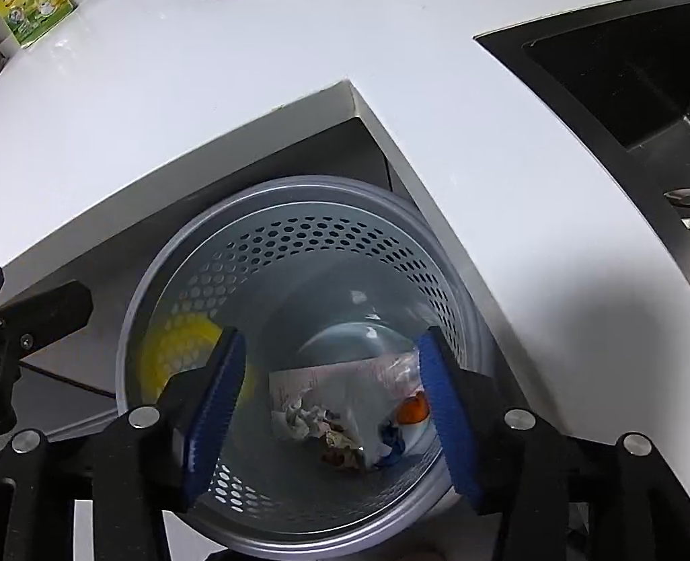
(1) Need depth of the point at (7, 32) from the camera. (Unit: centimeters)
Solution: roughly 46.5cm
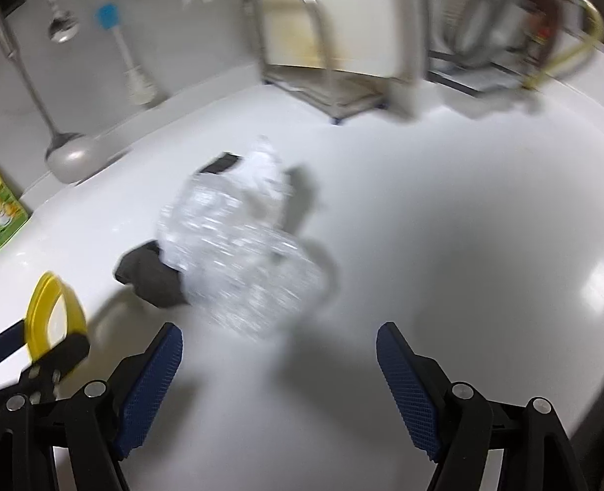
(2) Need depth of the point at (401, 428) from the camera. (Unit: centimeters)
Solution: roughly 14.0cm
